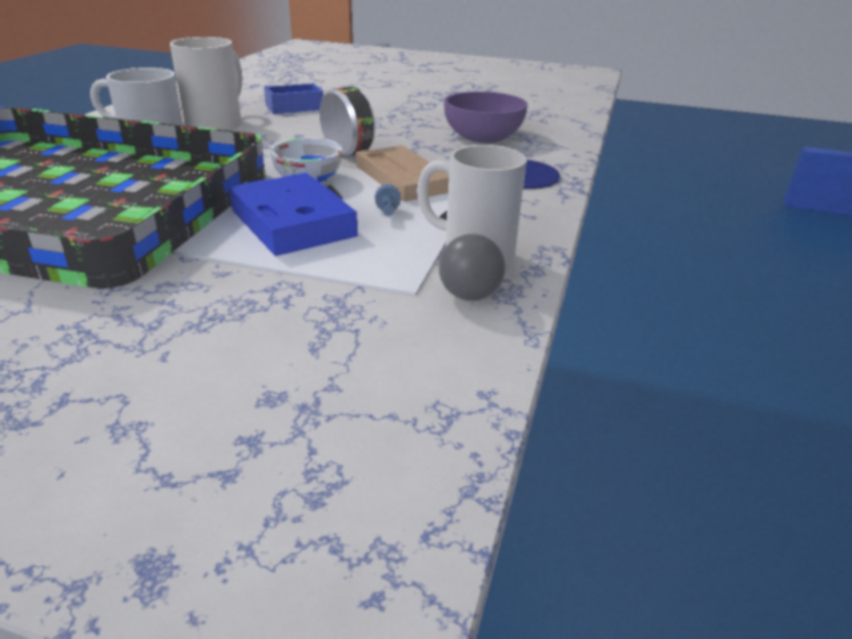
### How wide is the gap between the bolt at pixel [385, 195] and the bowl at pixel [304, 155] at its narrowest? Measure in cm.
Around 7.7 cm

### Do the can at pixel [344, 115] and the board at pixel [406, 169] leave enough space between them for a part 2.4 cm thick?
No

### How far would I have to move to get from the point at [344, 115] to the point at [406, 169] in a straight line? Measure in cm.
Around 12.2 cm

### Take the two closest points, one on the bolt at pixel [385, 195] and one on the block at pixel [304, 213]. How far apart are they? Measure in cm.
Around 3.7 cm

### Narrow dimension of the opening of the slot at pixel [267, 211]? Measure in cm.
Around 1.3 cm

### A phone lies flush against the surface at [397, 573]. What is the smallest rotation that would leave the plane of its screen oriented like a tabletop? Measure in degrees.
Around 0°

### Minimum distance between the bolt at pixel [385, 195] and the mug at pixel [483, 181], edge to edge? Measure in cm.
Around 5.0 cm

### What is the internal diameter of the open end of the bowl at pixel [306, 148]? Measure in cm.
Around 7.5 cm

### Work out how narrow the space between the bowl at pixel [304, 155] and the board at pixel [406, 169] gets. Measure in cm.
Around 3.1 cm

